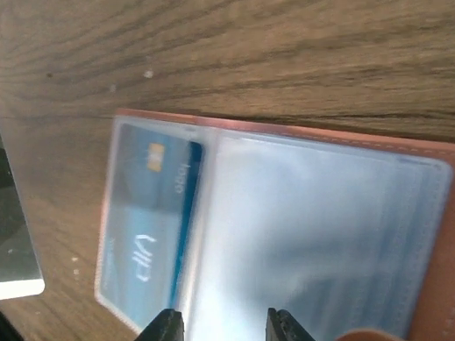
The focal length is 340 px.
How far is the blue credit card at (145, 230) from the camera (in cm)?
15.3
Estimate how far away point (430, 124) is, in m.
0.08
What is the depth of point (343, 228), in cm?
9.0
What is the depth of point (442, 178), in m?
0.08
